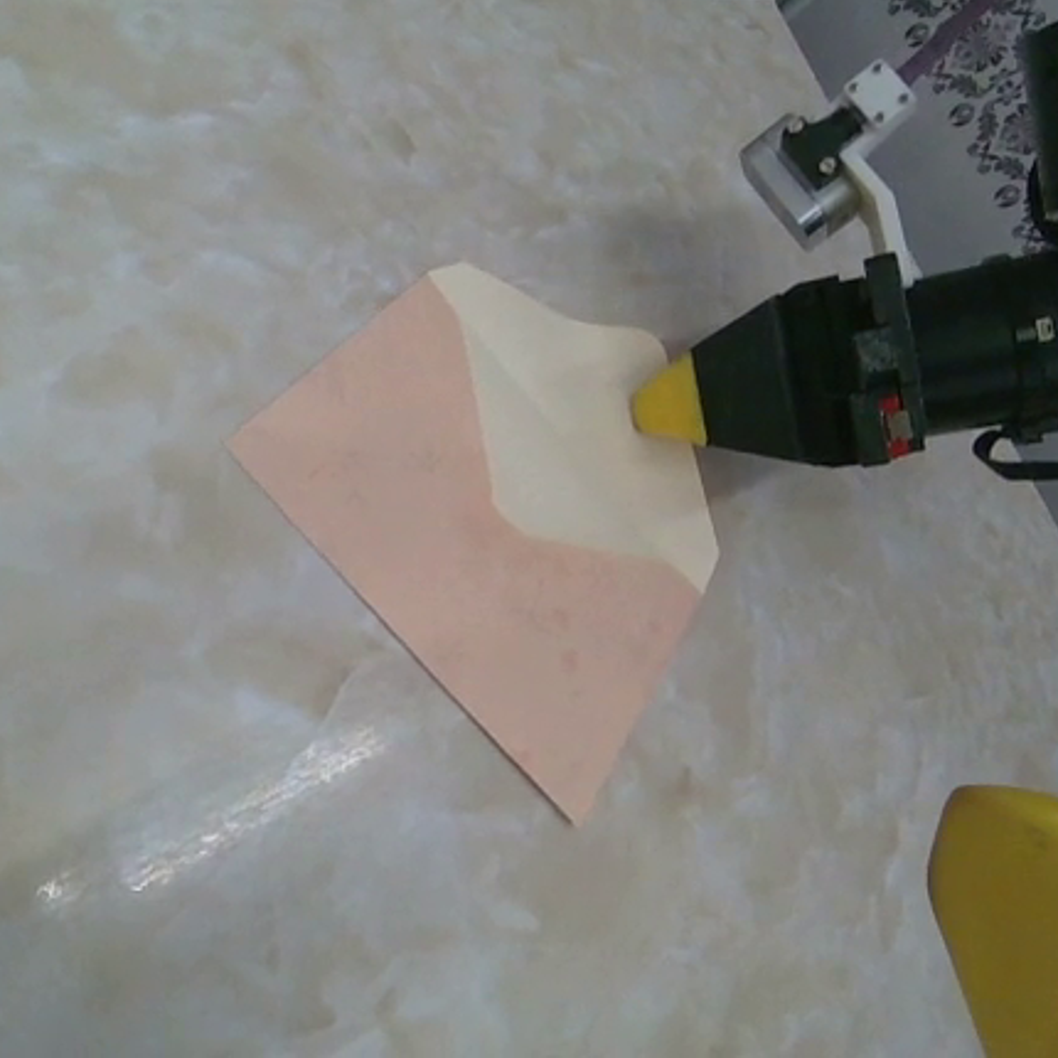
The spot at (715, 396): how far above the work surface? 1.8 inches.
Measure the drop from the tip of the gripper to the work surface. 6.5 inches.
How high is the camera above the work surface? 9.7 inches.
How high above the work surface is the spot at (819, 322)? 3.2 inches.
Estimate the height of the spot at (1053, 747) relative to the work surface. 0.0 inches.
